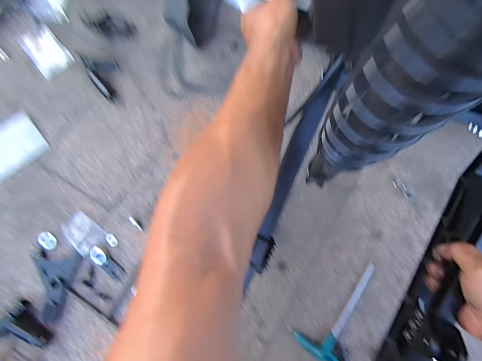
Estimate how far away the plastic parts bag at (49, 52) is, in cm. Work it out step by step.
Opposite edges: (31, 31), (61, 72)
Real size ≈ 11.9 cm
Size in pixels = √((61 − 31)² + (72 − 31)²) = 51 px
Focal length ≈ 270 px
Depth = focal length × real size / size in pixels = 270 × 11.9 / 51 = 63.0 cm
